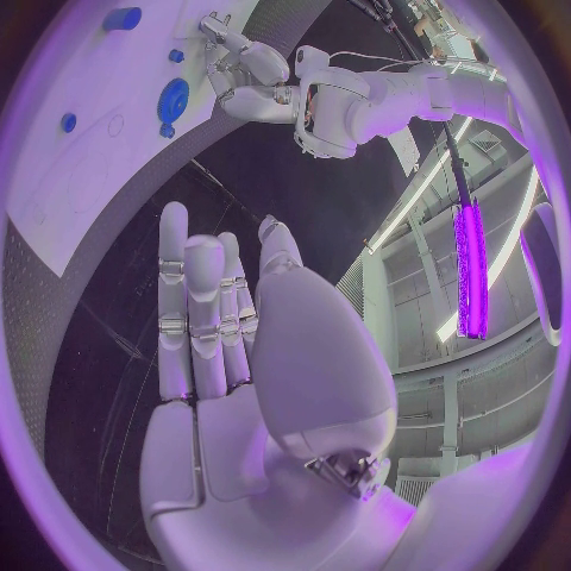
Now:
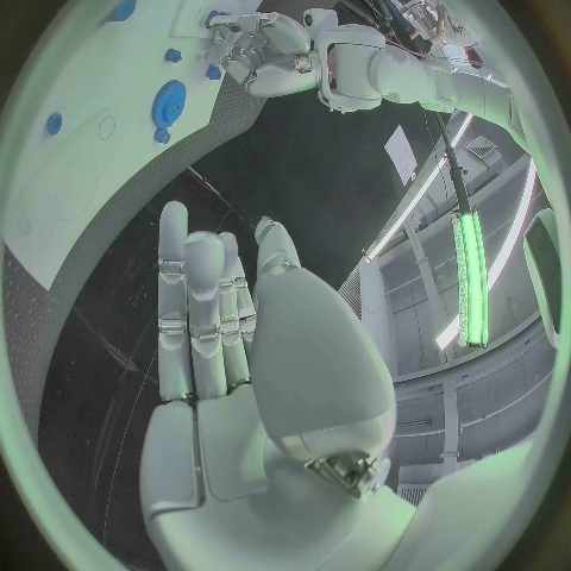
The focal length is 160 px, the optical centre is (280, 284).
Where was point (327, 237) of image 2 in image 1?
[329, 227]
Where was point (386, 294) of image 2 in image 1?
[388, 286]
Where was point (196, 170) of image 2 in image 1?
[199, 162]
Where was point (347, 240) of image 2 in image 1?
[350, 231]
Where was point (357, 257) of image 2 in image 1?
[359, 248]
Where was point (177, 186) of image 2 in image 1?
[181, 178]
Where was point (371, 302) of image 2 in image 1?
[374, 293]
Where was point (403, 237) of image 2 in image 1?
[407, 229]
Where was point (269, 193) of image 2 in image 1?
[271, 183]
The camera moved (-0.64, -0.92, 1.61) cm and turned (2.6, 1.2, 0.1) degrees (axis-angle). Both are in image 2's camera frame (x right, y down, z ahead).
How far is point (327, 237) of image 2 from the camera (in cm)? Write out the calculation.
Match in image 1: (329, 227)
Lens distortion: too large to triangulate
Estimated depth ≈ 111.0 cm
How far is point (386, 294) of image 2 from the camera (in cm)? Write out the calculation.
Match in image 1: (388, 286)
Lens distortion: too large to triangulate
Estimated depth ≈ 256.9 cm
